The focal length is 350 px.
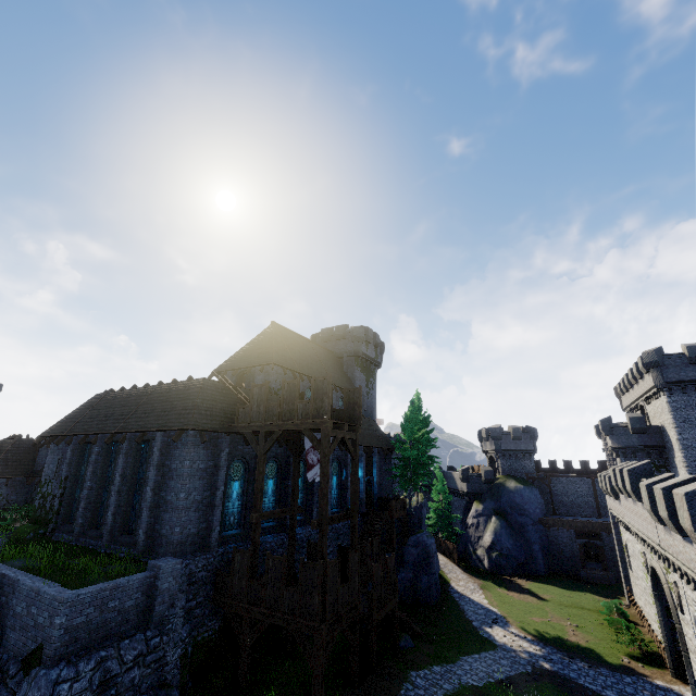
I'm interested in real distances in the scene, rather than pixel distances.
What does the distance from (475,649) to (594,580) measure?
78.3 ft

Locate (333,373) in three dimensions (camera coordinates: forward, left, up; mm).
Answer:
(38125, 1608, -2800)

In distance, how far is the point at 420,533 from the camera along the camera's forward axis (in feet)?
106

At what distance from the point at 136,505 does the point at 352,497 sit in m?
11.5

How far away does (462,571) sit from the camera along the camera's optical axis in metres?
39.5

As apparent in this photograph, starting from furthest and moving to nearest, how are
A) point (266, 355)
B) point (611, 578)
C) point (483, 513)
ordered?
point (483, 513) > point (611, 578) > point (266, 355)

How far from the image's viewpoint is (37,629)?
39.4 feet

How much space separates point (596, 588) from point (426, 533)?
1990 cm

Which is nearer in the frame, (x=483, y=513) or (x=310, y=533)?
(x=310, y=533)

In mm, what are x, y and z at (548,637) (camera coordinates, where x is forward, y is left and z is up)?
(26156, -15081, -21783)

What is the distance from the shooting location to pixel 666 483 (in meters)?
15.0

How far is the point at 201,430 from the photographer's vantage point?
1781 centimetres

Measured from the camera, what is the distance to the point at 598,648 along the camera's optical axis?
24.7m

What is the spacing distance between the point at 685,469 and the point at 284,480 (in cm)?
3762

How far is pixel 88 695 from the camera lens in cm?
1115

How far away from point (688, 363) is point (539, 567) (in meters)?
27.2

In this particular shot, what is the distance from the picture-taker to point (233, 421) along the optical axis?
66.5 feet

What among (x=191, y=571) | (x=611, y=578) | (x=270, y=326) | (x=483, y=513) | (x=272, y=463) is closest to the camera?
(x=191, y=571)

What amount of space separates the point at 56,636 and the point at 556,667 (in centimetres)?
2764

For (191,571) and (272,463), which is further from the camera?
(272,463)

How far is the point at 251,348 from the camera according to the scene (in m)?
31.7

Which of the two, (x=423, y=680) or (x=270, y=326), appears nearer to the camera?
(x=423, y=680)

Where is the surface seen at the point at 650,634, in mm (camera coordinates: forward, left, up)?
(25812, -22465, -21255)
